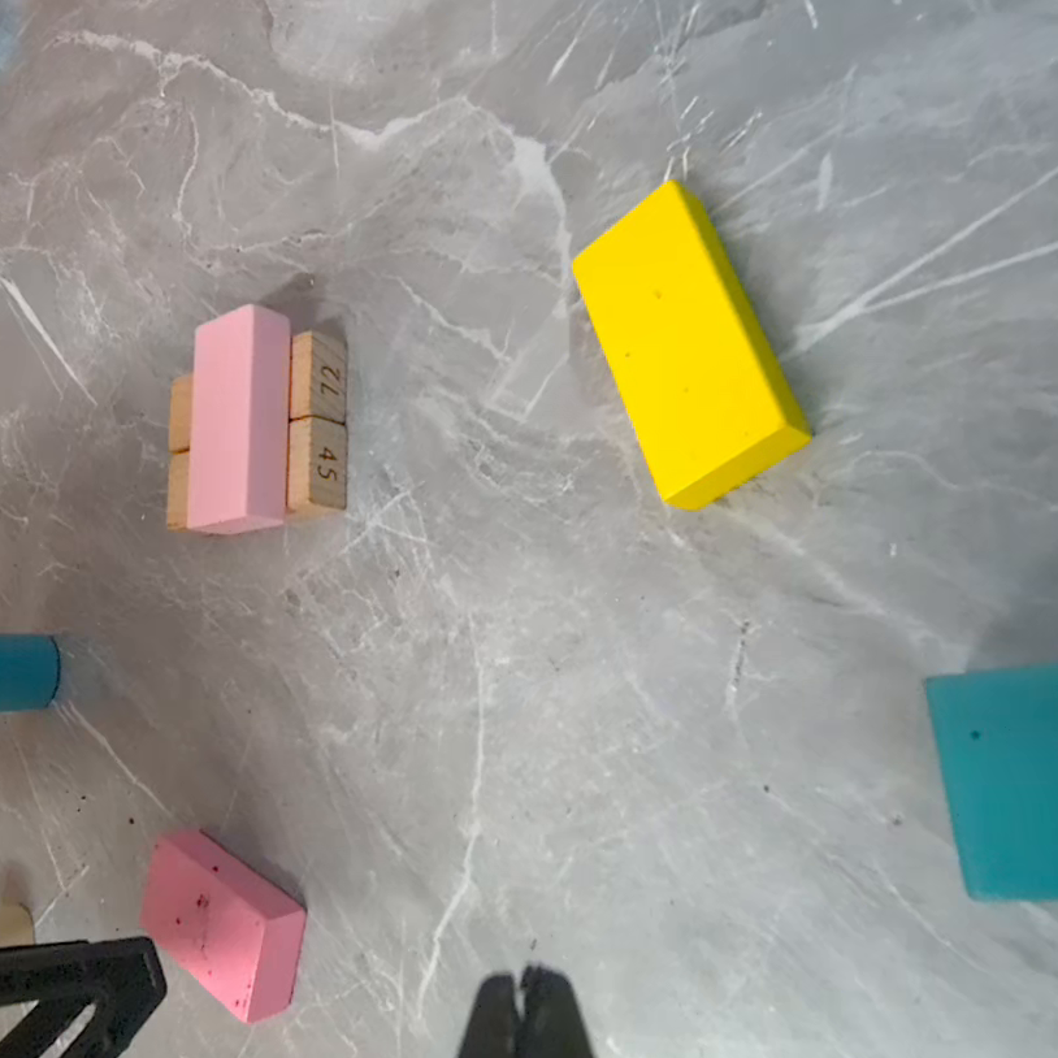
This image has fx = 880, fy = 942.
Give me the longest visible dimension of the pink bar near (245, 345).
About 6.2 cm.

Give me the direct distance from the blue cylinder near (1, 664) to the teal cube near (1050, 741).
About 35.6 cm.

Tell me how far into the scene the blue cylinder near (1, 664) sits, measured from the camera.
About 34.3 cm.

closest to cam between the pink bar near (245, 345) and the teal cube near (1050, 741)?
The teal cube.

